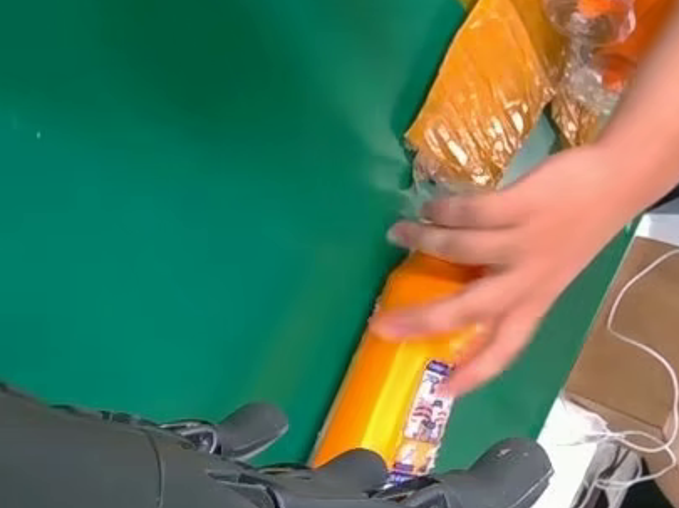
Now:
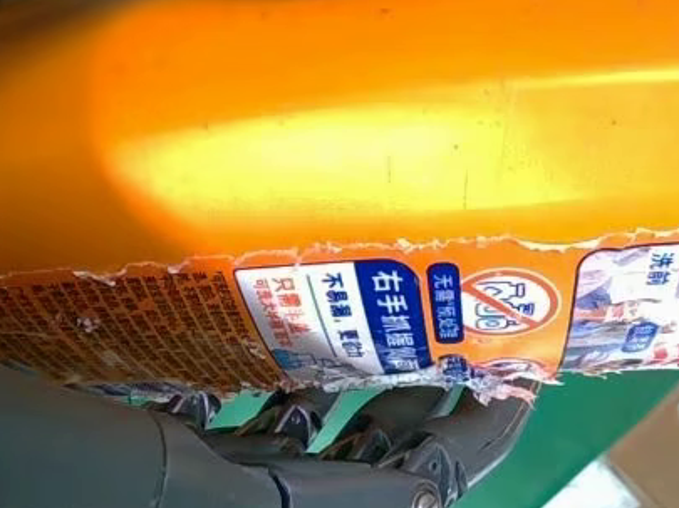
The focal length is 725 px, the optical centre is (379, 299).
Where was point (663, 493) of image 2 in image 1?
[623, 402]
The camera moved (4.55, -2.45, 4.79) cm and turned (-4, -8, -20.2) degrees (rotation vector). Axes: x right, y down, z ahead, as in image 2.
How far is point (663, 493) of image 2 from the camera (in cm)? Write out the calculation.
Match in image 1: (623, 402)
Lens distortion: small
Corrected for the turn = (623, 402) rotated by (4, 8, 20.2) degrees = (691, 455)
Parallax in y = 455 − 493 = -38 px
Pixels from centre = 455 − 299 = 156 px
Depth = (focal length × move down − pixels from centre × move ahead) ÷ parallax = (725 × (-2.45) − 156 × 4.79) ÷ (-38) = (-1776.25 − 747.24) ÷ (-38) = -2523.49 ÷ (-38) = 66.4 cm
